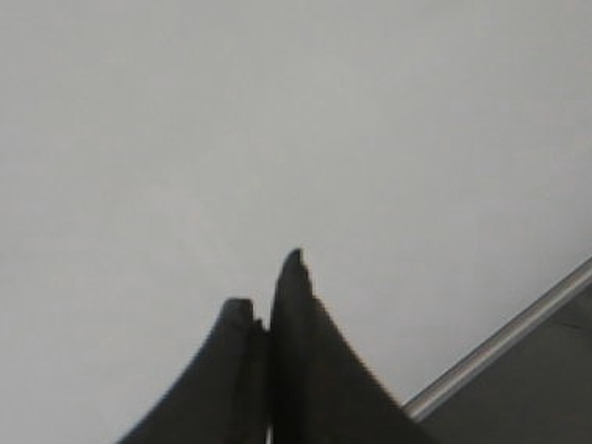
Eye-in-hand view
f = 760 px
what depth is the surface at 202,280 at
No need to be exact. About 41 cm
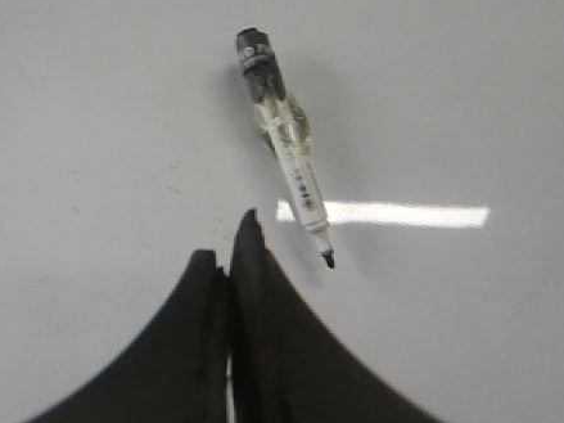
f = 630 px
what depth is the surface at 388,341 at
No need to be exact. About 36 cm
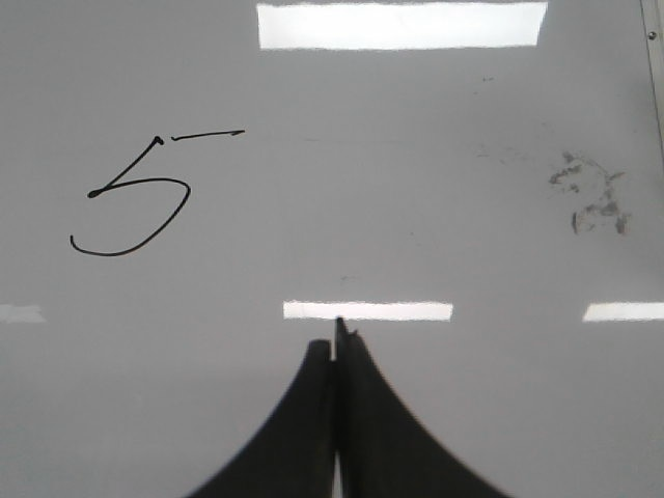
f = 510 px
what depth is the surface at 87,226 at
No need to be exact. About 35 cm
